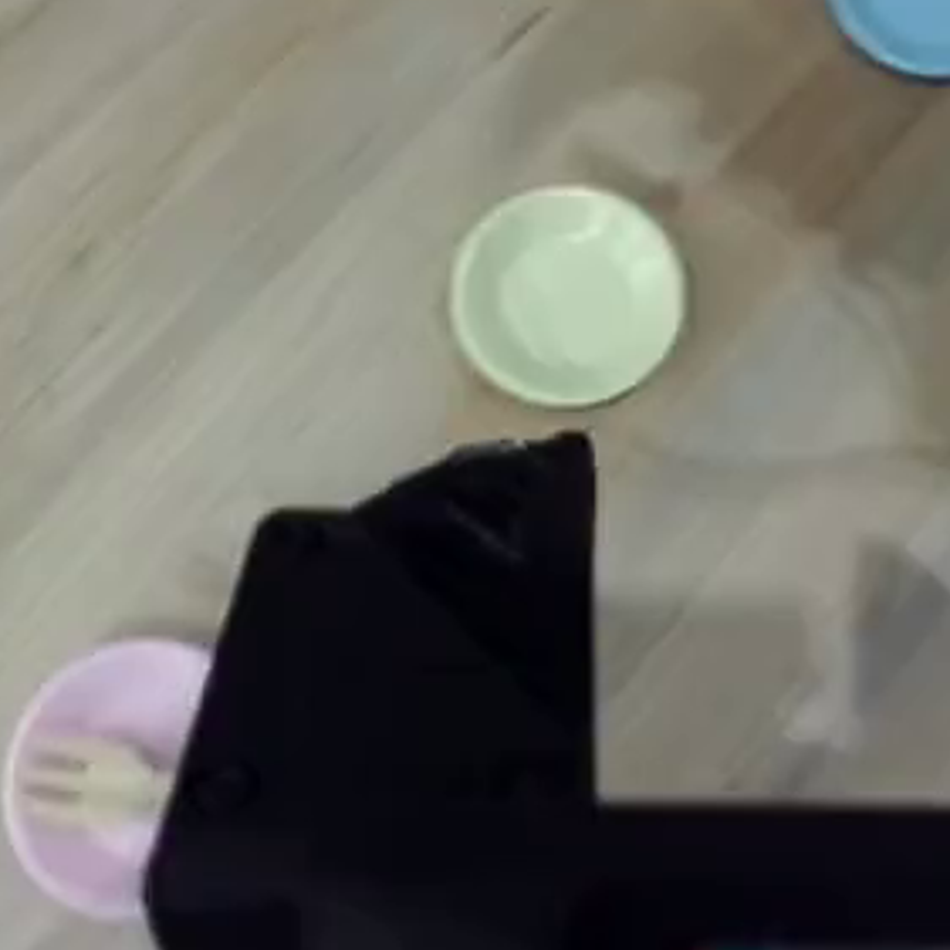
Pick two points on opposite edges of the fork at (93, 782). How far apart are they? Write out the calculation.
True size ~ 2.6 cm
Edges: (87, 830), (100, 740)
Apparent size = sqrt((100 - 87)**2 + (830 - 740)**2) = 91 px
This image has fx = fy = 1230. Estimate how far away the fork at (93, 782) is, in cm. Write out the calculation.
Depth = focal length * true size / apparent size = 1230 * 2.6 / 91 = 35.1 cm
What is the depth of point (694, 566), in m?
0.412
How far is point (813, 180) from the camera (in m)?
0.453
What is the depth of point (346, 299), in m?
0.428
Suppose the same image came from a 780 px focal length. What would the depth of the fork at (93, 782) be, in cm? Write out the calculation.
Depth = focal length * true size / apparent size = 780 * 2.6 / 91 = 22.3 cm
